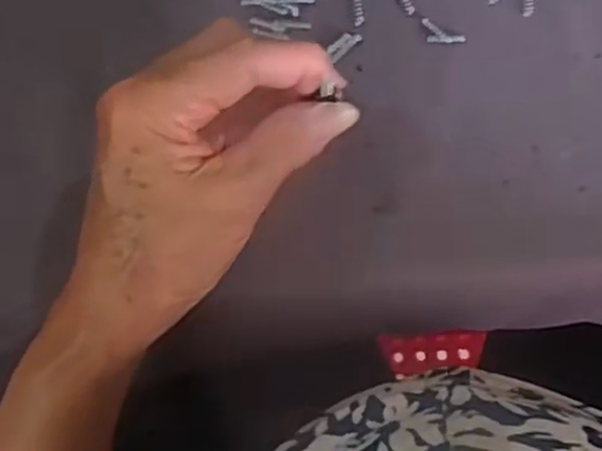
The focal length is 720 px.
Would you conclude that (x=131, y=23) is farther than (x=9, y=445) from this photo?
Yes

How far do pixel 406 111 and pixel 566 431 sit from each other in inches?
6.36

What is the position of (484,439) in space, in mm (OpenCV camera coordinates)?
(79, 93, 309)

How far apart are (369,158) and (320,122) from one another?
4.9 centimetres

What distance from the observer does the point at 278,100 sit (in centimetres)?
27.5

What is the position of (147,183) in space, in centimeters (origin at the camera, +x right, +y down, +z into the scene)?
(-5.1, -1.4, 23.8)

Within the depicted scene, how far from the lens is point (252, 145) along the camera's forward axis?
0.253 m

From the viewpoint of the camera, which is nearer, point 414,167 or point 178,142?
point 178,142

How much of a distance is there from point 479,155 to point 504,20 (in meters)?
0.061

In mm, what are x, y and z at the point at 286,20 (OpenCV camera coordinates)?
(-7, -90, 317)

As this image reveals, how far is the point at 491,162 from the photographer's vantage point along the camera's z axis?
0.308m

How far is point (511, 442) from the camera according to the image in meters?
0.307

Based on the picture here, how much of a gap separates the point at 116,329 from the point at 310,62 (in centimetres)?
11.7

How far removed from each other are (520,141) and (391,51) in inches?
2.66

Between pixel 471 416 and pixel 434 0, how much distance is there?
0.187 metres

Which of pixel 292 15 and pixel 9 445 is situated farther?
pixel 292 15

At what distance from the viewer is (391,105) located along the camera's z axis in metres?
0.311

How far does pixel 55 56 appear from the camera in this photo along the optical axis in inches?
12.77

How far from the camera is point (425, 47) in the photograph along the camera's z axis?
1.036ft

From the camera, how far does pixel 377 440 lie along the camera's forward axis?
0.331m

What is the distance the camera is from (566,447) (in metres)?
0.311
